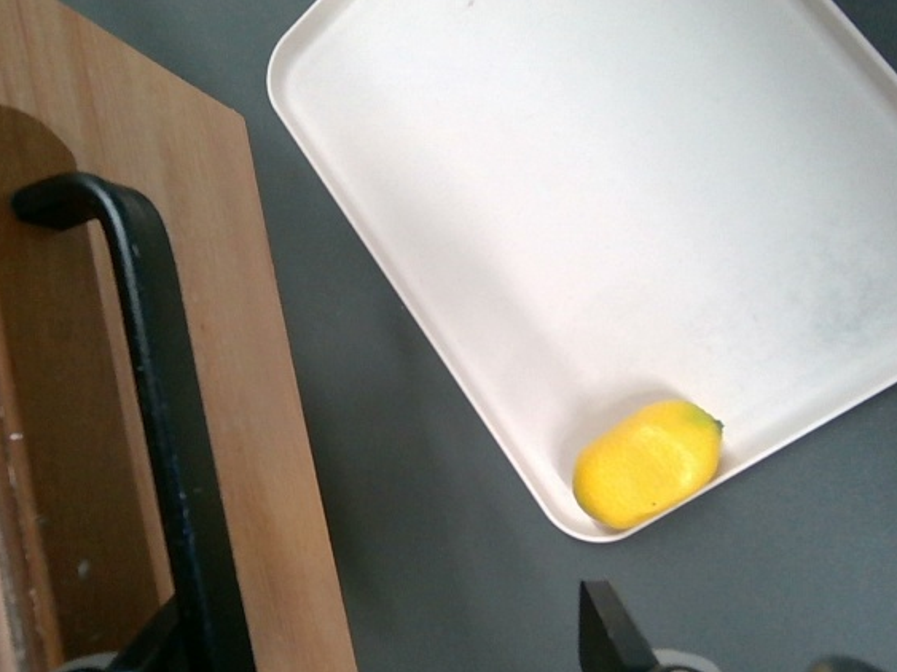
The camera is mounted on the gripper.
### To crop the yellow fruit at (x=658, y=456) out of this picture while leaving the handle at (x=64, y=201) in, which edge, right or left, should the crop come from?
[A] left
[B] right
B

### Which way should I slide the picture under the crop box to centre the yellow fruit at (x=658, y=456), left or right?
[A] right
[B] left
B

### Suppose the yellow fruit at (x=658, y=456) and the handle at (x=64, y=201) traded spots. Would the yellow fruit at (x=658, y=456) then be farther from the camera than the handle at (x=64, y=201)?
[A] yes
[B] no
B

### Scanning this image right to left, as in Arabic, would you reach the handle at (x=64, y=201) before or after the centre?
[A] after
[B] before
A

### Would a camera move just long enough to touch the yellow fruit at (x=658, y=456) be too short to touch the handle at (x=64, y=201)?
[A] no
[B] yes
A

